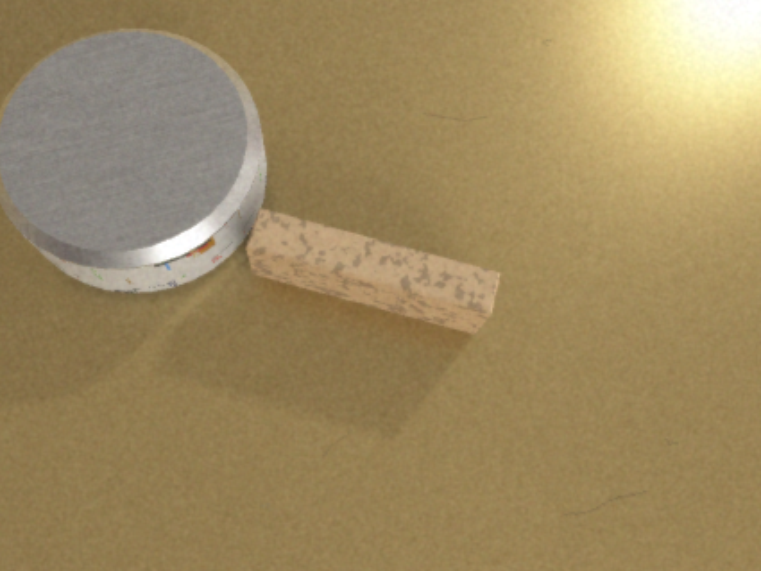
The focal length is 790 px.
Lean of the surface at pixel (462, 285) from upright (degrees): 90
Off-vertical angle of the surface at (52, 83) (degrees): 90
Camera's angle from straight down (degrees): 17
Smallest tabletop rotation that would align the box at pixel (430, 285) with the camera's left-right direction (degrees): 15
